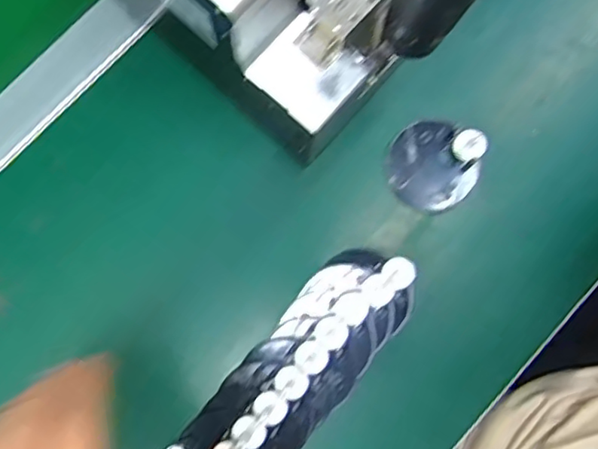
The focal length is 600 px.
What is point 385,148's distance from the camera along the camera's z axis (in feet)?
1.373

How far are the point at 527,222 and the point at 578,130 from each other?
8.1cm

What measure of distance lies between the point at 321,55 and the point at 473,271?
18.2cm

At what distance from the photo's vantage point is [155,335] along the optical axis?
0.427 meters

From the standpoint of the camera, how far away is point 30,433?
0.273 metres

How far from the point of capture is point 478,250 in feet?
1.352

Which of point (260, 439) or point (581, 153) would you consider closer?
point (260, 439)

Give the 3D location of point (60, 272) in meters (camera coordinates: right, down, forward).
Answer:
(-0.163, 0.033, 0.413)

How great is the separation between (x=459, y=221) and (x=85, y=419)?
0.863 ft

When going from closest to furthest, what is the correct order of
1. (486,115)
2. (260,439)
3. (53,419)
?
(53,419) < (260,439) < (486,115)

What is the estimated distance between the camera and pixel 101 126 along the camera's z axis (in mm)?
422

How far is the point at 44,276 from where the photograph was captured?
1.343ft

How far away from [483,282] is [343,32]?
19.8cm

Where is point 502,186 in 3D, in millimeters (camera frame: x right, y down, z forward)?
(139, -26, 413)

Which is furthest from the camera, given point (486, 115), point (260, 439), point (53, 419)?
point (486, 115)

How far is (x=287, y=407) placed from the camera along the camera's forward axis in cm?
37.7

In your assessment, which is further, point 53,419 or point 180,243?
point 180,243

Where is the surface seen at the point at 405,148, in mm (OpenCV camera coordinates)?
(73, -52, 414)

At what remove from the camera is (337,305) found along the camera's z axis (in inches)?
15.40

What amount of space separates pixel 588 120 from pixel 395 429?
0.851 ft

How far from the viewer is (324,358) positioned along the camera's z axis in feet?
1.253

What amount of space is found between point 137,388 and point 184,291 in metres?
0.074
